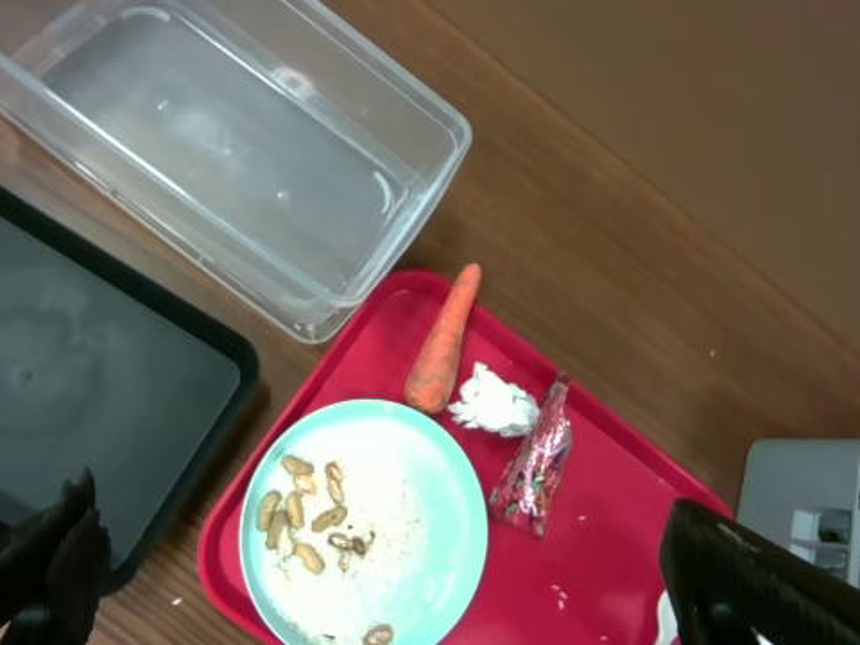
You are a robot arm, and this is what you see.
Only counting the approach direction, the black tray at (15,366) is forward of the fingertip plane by 26.6 cm.
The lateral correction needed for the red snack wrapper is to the right.
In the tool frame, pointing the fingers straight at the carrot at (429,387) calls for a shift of 3.4 cm to the right and 17.0 cm down.
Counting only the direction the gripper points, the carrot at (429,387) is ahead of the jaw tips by 31.2 cm.
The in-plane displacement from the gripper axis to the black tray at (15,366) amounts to 25.0 cm to the left and 12.5 cm down.
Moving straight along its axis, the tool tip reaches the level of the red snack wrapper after 30.8 cm.
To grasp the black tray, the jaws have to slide left.
